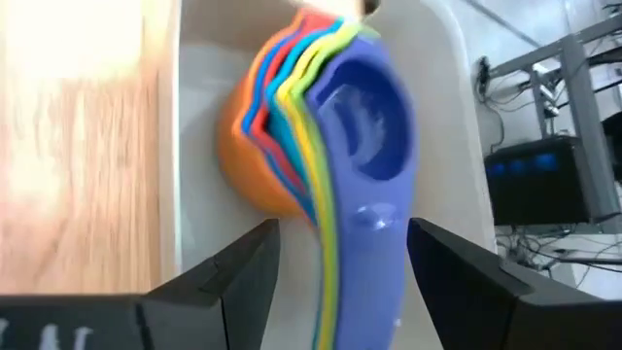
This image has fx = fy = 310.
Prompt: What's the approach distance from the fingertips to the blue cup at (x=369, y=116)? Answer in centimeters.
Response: 2.0cm

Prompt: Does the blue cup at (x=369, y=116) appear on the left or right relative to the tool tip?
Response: right

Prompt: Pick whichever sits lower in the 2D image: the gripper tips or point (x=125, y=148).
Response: the gripper tips

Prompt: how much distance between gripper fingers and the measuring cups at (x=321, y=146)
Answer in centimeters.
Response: 3.1cm

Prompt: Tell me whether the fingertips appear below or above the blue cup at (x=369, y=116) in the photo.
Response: below

